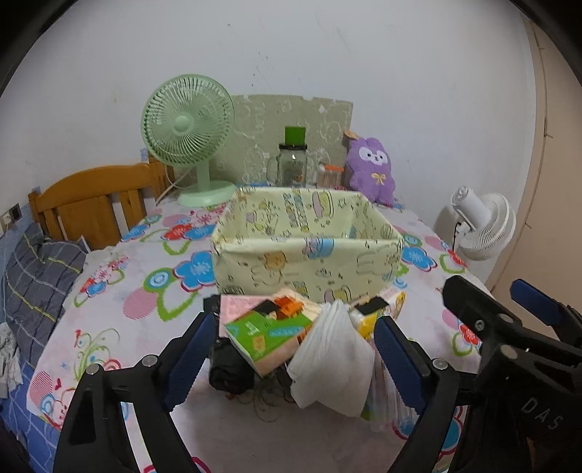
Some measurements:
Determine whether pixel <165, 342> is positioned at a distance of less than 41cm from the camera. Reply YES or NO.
YES

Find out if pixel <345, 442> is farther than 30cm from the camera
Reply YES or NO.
NO

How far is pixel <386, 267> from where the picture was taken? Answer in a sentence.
It's 23.0cm away.

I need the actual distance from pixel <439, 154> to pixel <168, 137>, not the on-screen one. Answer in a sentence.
My estimate is 86.1cm.

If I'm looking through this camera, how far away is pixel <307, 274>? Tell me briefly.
Somewhere near 22.3cm.

